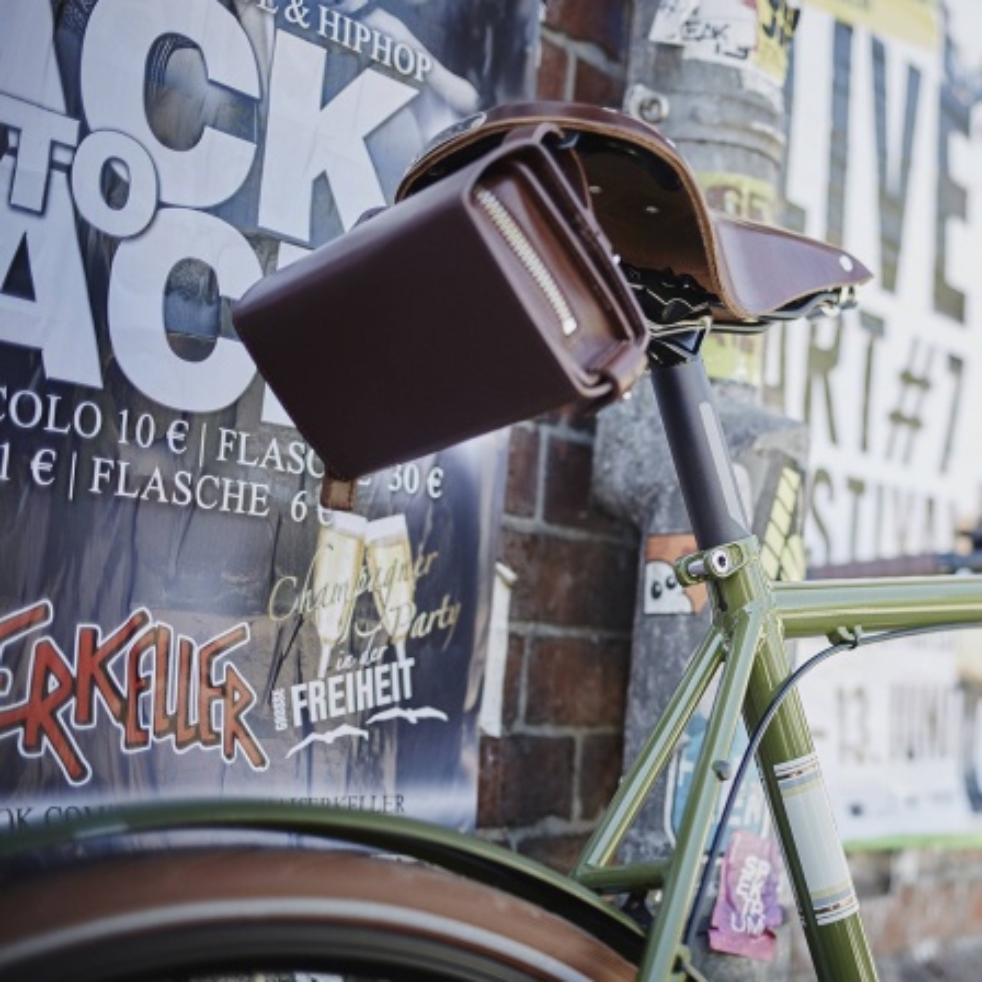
Query: length the brown leather bag near 448,314 please
Tell me briefly.
Result: around 17.6 cm
Query: Find the depth of the bicycle saddle near 665,218. Answer in a sentence.
Result: It's about 108.6 cm away.
